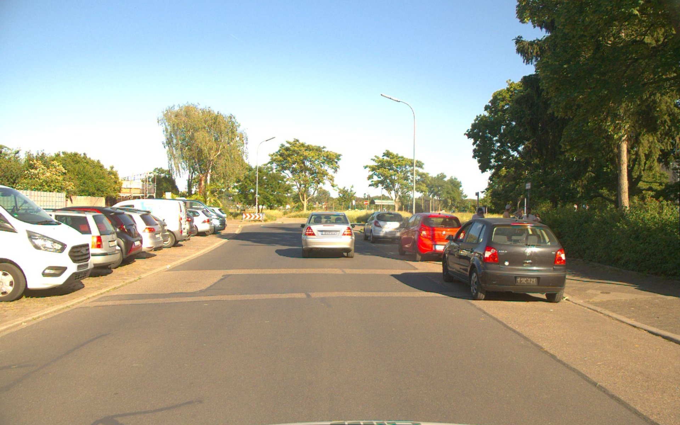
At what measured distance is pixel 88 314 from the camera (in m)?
9.09

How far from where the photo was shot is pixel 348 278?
43.6 feet

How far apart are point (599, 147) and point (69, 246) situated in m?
17.4

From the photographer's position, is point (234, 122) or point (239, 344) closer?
point (239, 344)

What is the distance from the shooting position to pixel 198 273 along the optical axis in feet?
47.2

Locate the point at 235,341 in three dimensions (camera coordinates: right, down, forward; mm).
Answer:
(-1350, 1549, 6994)

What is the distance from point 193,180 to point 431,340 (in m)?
70.3

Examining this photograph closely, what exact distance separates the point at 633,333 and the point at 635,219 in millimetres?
7509

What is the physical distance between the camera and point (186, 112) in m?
66.2

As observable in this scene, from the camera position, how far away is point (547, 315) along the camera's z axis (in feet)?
29.7

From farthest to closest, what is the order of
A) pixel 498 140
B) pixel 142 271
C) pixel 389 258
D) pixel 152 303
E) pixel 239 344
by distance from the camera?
pixel 498 140, pixel 389 258, pixel 142 271, pixel 152 303, pixel 239 344

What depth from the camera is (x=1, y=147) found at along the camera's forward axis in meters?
30.6

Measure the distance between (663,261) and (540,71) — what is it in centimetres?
578

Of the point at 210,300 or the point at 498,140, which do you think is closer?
the point at 210,300

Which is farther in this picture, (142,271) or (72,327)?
(142,271)

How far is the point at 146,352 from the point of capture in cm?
653

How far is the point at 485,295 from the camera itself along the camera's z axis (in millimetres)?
10288

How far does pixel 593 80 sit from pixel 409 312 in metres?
9.40

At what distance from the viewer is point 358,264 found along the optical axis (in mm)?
16644

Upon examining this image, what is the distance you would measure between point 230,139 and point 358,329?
5722cm

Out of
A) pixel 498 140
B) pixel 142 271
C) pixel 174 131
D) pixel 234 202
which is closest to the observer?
pixel 142 271

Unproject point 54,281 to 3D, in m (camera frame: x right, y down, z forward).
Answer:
(-5.05, 1.19, 9.93)

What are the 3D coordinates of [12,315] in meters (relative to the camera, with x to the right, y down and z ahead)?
(-5.16, 1.58, 8.86)
